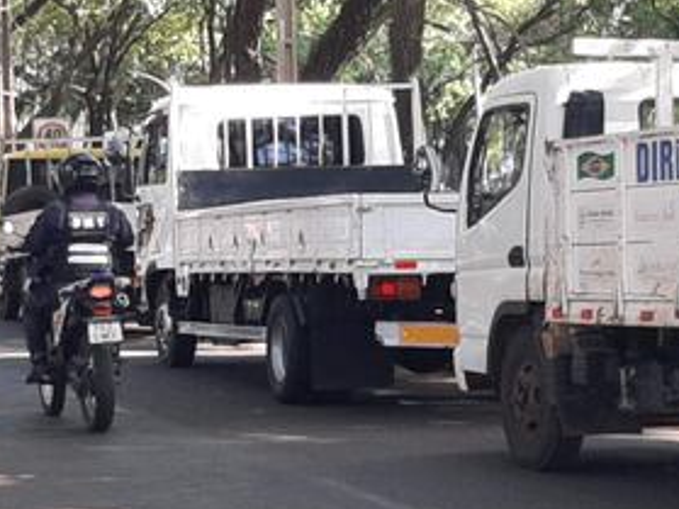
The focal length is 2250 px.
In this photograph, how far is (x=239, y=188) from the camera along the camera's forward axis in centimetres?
2061

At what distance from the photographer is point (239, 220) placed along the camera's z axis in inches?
726

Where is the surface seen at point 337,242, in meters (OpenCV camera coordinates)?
(-0.02, -0.09, 16.28)

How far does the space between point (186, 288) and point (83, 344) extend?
488cm

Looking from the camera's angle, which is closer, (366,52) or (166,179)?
(166,179)

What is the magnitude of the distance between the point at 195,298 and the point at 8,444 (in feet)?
18.2

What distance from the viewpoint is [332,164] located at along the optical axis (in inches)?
824

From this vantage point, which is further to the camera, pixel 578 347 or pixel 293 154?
pixel 293 154

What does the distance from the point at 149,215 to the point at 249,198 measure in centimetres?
119

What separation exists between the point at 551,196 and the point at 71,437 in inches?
162

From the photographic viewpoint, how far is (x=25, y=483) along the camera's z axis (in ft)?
41.3

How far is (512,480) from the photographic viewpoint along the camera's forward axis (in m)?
12.5

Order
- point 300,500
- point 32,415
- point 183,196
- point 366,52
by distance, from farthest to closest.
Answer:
point 366,52, point 183,196, point 32,415, point 300,500

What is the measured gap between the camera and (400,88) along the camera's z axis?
21.2 metres

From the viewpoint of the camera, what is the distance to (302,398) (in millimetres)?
17137

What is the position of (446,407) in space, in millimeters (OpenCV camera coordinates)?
(815, 1167, 17125)

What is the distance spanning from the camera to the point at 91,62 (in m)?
54.3

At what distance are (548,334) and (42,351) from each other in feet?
14.8

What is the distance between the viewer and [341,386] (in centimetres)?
1671

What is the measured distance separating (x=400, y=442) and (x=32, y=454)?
241 centimetres

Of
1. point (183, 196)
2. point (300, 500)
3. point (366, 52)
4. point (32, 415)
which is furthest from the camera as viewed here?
point (366, 52)

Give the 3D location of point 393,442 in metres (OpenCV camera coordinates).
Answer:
(0.35, 1.23, 14.72)

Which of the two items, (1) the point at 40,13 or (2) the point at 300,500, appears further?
(1) the point at 40,13
